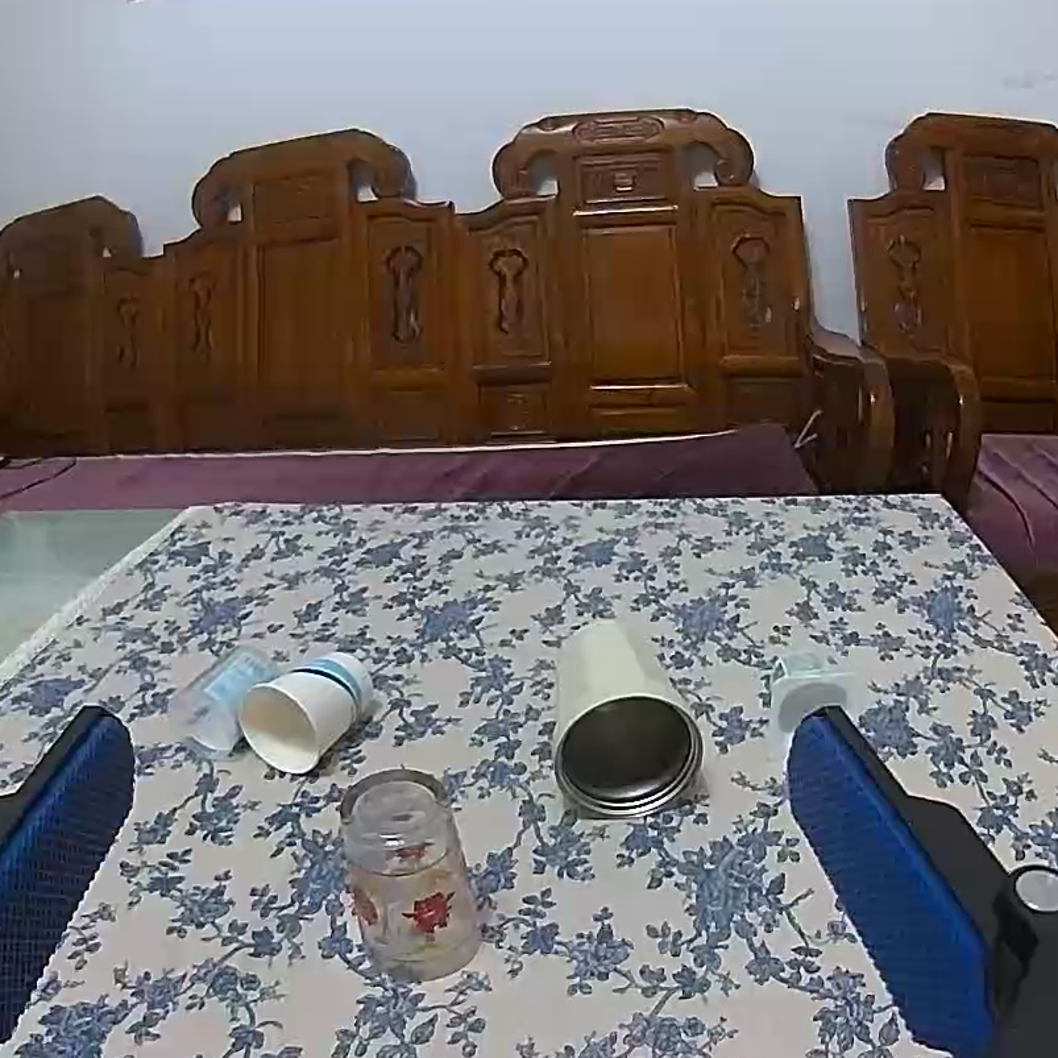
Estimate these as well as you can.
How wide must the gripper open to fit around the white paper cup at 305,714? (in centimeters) Roughly 6.4 cm.
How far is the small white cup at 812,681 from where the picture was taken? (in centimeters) That's 48.8 cm.
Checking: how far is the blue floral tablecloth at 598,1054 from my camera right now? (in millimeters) I'd estimate 313 mm.
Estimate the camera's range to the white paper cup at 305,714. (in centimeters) 52.3 cm from the camera.
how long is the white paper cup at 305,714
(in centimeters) 10.2 cm end to end.
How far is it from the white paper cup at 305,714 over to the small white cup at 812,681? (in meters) 0.337 m
